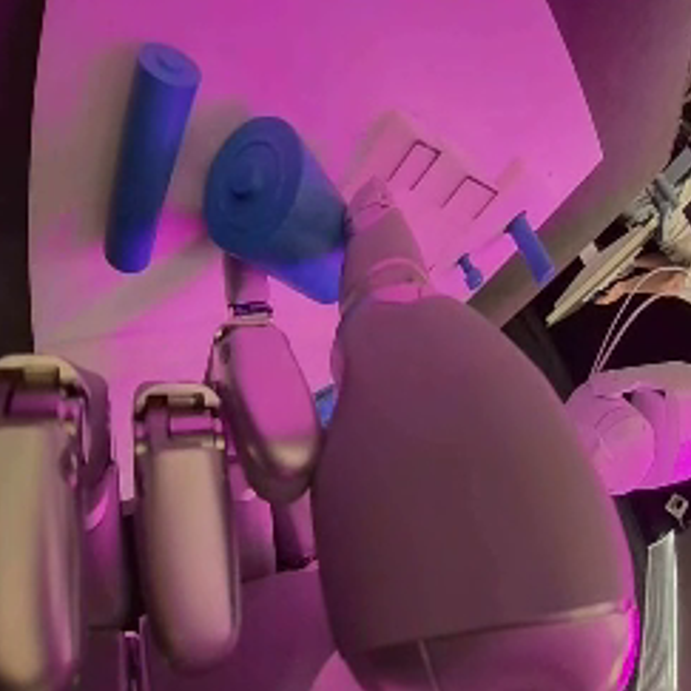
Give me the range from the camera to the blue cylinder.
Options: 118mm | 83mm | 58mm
83mm

